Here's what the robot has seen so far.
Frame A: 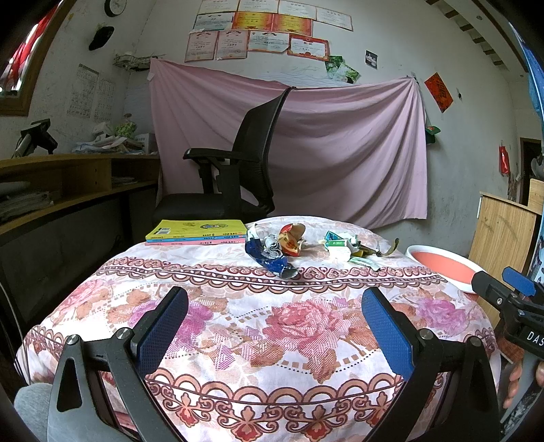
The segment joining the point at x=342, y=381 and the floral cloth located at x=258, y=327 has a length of 3.6 inches.
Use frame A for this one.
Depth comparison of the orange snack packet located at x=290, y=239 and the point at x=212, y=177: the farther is the point at x=212, y=177.
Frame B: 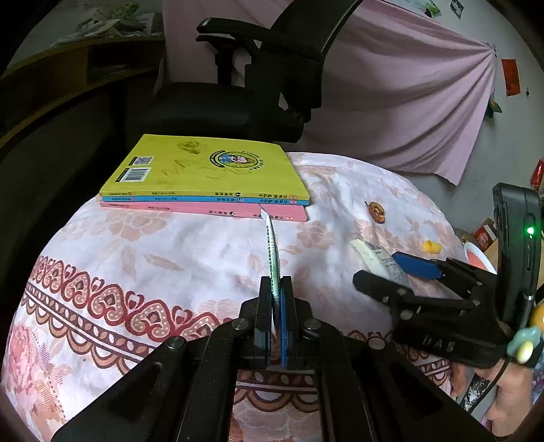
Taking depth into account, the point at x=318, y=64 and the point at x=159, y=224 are 18.3 inches apart.
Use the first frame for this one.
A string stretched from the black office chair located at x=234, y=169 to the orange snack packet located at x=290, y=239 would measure 13.9 inches.
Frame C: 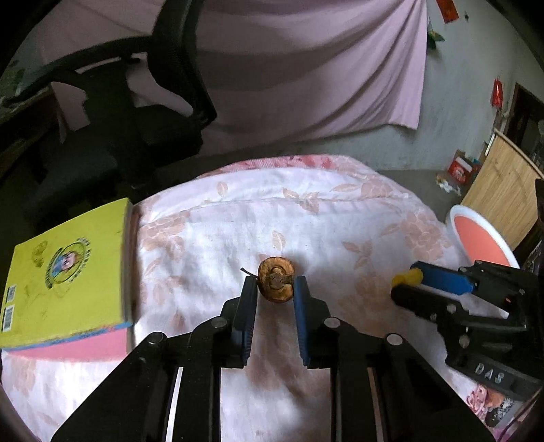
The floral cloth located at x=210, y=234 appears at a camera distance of 5.8 inches.
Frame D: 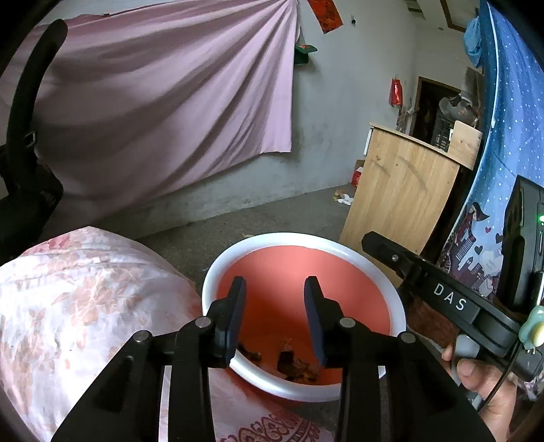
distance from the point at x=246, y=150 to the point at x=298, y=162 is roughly 20.9 inches
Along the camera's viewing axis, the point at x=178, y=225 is 44.6 inches out.
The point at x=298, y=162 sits 61.4 inches from the camera.
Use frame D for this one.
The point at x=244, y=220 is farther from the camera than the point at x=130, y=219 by 16.1 inches.
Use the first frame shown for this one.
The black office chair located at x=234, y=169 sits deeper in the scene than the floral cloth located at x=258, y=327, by 17.4 inches.
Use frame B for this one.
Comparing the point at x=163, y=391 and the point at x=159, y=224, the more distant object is the point at x=159, y=224.
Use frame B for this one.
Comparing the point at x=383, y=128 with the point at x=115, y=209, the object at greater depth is the point at x=383, y=128.
